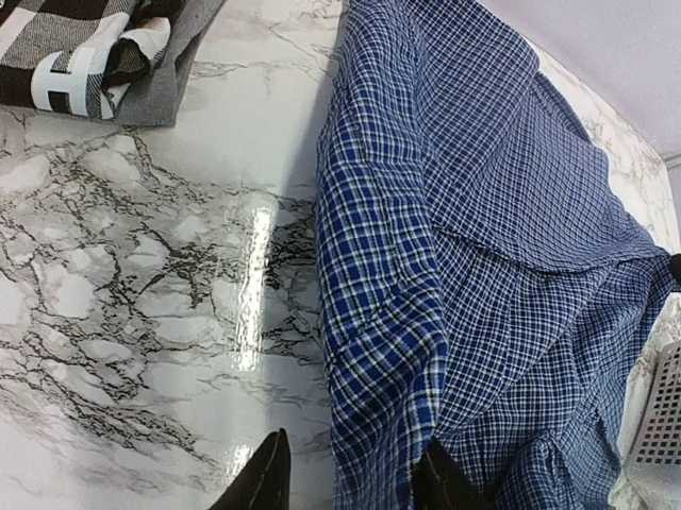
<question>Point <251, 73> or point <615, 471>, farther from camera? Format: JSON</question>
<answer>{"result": "point <615, 471>"}</answer>
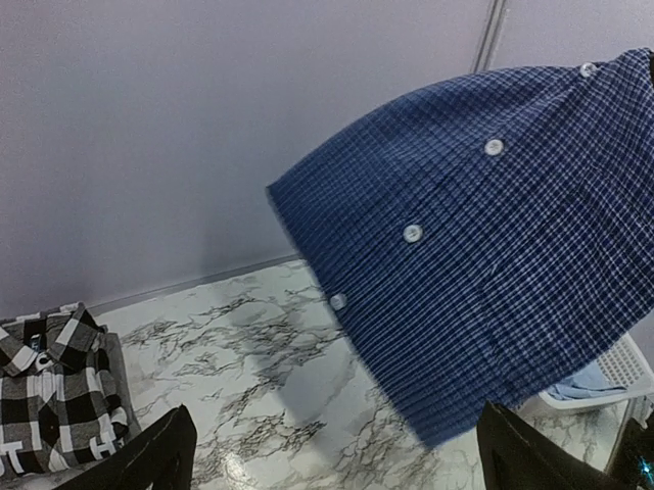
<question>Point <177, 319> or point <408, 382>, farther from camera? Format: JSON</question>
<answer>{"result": "point <177, 319>"}</answer>
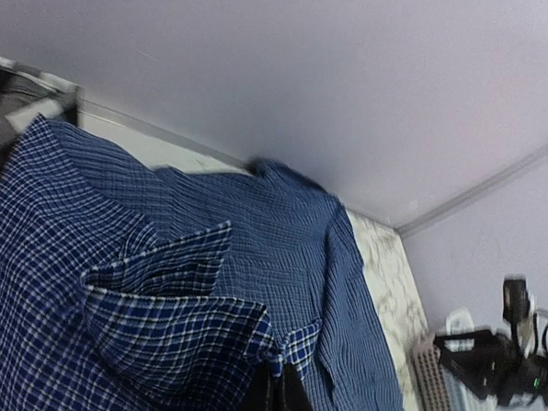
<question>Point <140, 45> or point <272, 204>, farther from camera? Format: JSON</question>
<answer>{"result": "point <272, 204>"}</answer>
